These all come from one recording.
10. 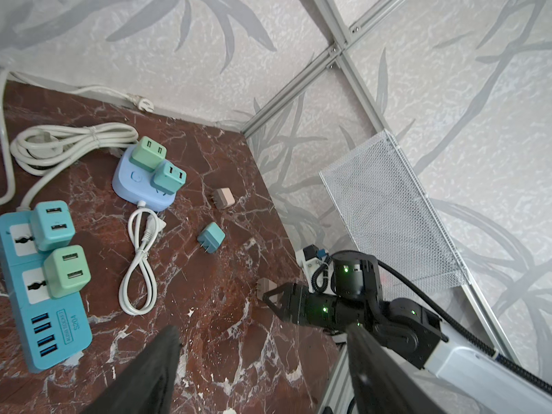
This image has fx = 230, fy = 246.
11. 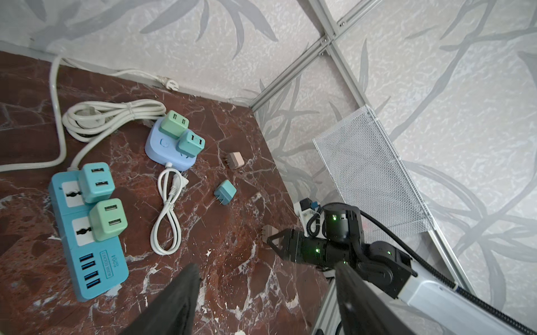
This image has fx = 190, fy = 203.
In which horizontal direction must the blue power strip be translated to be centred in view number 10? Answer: right
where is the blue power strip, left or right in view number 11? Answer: left
